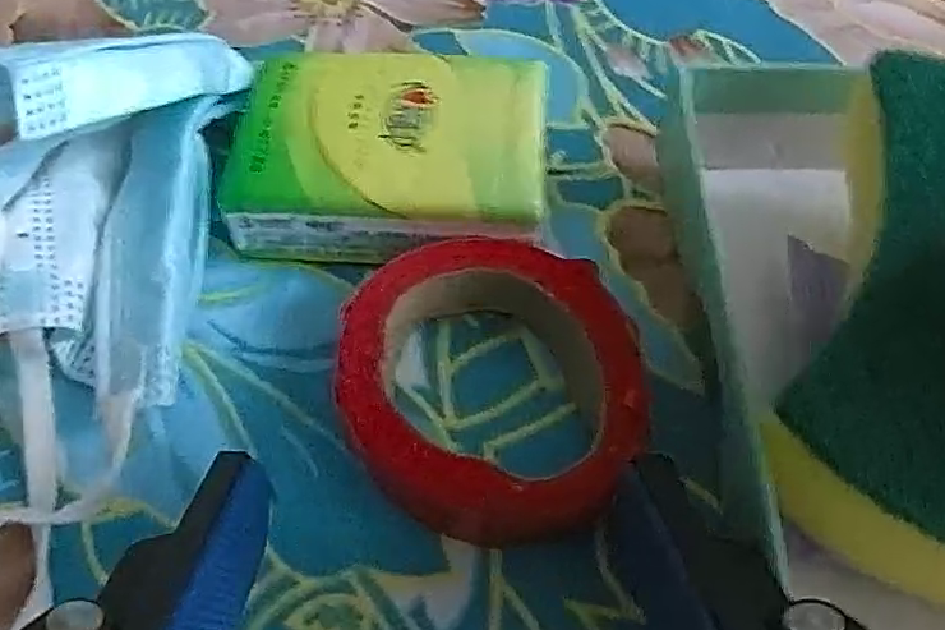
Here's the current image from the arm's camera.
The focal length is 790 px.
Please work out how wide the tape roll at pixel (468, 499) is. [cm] 5 cm.
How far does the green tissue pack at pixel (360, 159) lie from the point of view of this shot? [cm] 15 cm.
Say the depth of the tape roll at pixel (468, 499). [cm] 12 cm.
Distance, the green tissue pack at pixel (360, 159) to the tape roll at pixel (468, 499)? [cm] 7 cm.
